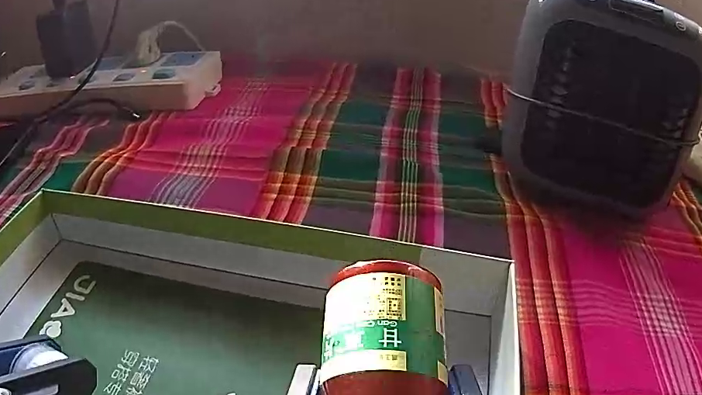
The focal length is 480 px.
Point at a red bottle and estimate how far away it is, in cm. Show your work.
Location: (383, 332)
Edge pixels: (321, 382), (446, 378)
Apparent span = sqrt((446 - 321)^2 + (382 - 378)^2) = 125 px
Real span: about 2.8 cm
Depth = focal length * real span / apparent span = 480 * 2.8 / 125 = 10.8 cm
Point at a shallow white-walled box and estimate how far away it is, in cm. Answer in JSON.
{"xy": [48, 268], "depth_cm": 21.2}
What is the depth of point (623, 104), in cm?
22.8
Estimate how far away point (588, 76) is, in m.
0.228
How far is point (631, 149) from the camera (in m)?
0.240
